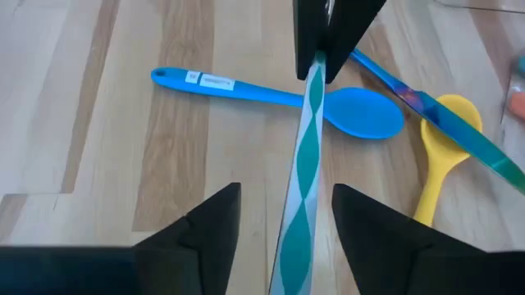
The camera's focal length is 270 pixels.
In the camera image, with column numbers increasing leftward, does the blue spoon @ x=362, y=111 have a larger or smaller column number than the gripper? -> smaller
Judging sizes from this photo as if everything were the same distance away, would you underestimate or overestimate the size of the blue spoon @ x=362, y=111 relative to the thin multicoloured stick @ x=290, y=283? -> underestimate
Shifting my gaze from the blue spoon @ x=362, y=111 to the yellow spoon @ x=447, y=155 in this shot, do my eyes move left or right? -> right
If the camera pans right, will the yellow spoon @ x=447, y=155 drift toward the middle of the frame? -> yes
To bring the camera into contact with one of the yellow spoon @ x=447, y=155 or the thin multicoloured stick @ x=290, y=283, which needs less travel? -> the thin multicoloured stick
